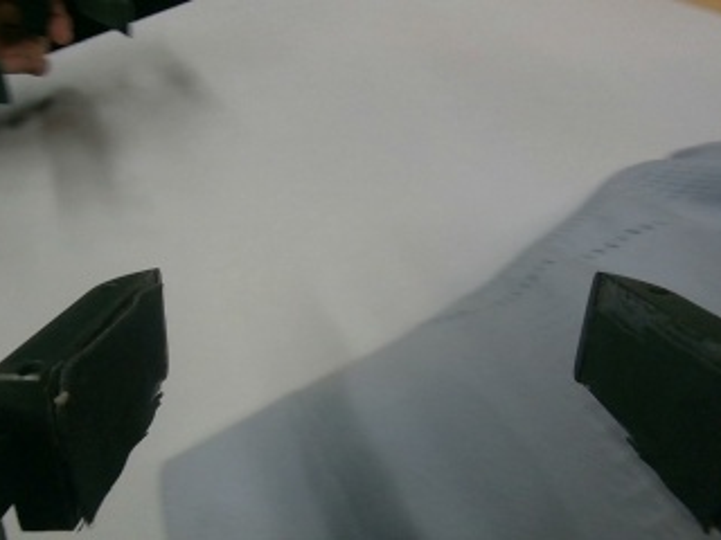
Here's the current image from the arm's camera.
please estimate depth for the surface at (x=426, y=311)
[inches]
8.7 inches

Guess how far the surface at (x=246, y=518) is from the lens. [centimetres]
16.5 centimetres

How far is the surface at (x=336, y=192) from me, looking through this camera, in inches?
10.8 inches

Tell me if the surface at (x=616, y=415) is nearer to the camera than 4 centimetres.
Nope

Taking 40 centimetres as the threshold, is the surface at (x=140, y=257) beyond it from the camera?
Nope

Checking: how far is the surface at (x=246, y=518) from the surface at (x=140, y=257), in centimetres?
15.3 centimetres

